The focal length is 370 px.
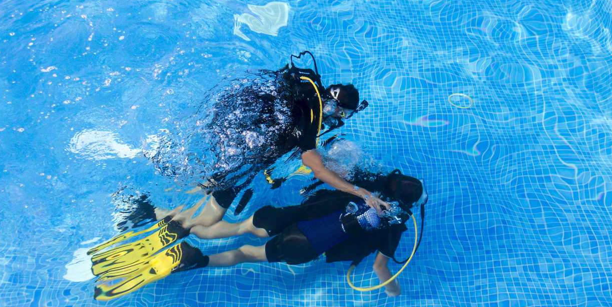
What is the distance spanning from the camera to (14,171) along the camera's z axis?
3.42 m

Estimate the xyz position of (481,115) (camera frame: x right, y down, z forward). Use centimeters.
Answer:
(207, -44, 437)

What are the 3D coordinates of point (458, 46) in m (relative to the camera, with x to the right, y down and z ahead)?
(2.03, -1.42, 4.94)

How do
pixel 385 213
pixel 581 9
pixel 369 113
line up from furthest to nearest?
pixel 581 9 > pixel 369 113 > pixel 385 213

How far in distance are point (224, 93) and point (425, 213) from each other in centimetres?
231

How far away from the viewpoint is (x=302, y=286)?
3.30 m

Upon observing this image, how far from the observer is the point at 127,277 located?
310 centimetres

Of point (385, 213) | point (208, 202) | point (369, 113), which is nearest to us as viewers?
point (385, 213)

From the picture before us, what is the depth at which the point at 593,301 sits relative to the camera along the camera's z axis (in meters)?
3.26

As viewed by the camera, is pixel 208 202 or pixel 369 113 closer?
pixel 208 202

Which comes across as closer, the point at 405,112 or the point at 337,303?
the point at 337,303

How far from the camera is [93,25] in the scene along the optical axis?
427 centimetres

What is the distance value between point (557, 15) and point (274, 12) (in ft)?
13.2

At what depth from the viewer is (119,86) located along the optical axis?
3900mm

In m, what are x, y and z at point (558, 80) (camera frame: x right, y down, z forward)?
(3.20, -0.92, 4.67)

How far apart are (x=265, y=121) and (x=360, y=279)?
1655 millimetres

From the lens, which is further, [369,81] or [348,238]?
[369,81]

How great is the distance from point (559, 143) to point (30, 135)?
5.55 metres

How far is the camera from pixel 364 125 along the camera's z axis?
4.19m

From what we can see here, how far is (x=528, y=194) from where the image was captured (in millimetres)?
3852

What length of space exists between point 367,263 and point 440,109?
6.88 ft

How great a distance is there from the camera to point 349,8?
5.30 meters

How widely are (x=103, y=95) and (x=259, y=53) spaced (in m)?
1.79
